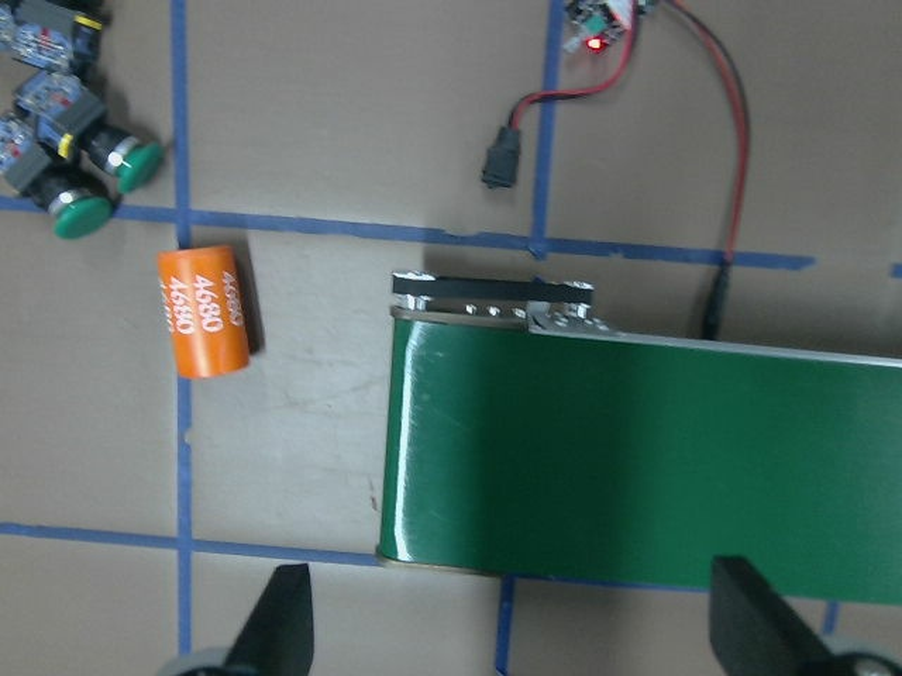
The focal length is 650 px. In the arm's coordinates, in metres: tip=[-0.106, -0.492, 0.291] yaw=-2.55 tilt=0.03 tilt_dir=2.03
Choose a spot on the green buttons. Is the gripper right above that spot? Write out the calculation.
Green buttons: at (82, 217)
Spot straight below the gripper: (480, 383)
Gap right in the image ≈ -0.253 m
Gap up in the image ≈ 0.104 m
Image right, in the arm's axes = (cos(yaw), sin(yaw)) = (cos(-2.55), sin(-2.55)) = (-0.830, -0.558)
Image up, in the arm's axes = (-sin(yaw), cos(yaw)) = (0.558, -0.830)
Move = gap right * image right + gap up * image up = -0.253 * (-0.830, -0.558) + 0.104 * (0.558, -0.830) = (0.268, 0.055) m
Target = tip + move = (-0.106, -0.492) + (0.268, 0.055) = (0.162, -0.437) m
Length of the move = sqrt(0.268^2 + 0.055^2) = 0.274 m
Lined up (within 0.02 m)? 0.274 >= 0.02, so no
